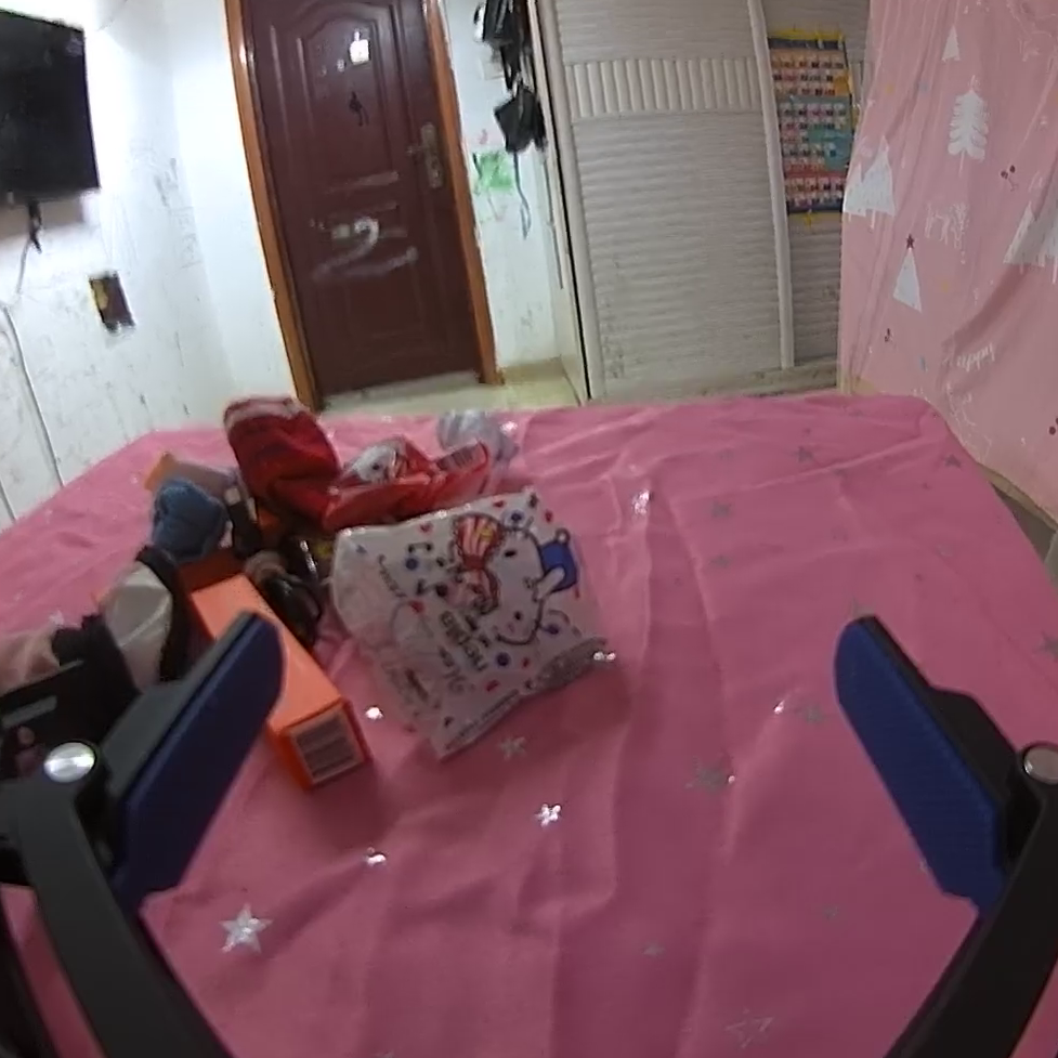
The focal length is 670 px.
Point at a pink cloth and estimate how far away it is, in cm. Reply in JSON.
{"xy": [680, 969], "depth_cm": 10.3}
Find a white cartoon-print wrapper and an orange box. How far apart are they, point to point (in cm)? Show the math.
White cartoon-print wrapper: at (469, 602), depth ≈ 18.1 cm
Orange box: at (313, 730), depth ≈ 15.5 cm
Offset in the image plane ≈ 5.0 cm
Depth offset = 18.1 - 15.5 = 2.6 cm
Straight-line distance = √(offset in the image plane² + depth offset²) = √(5.0² + 2.6²) = 5.6 cm
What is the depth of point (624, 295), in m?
2.190
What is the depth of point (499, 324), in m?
2.798
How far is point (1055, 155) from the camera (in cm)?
91.9
